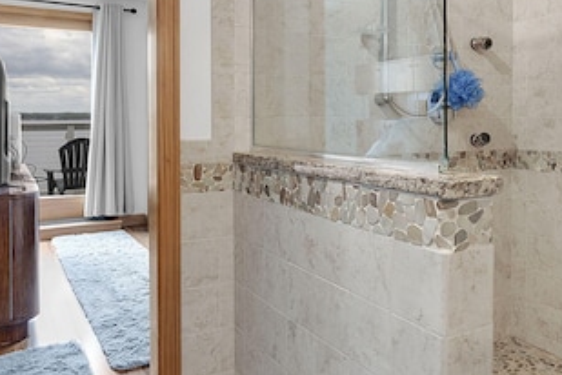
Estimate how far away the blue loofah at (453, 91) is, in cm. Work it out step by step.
Edge pixels: (430, 91), (484, 91)
Physical size: about 24.0 cm
Size in pixels = 484 - 430 = 54 px
Focal length: about 510 px
Depth = focal length * physical size / size in pixels = 510 * 24.0 / 54 = 226.7 cm
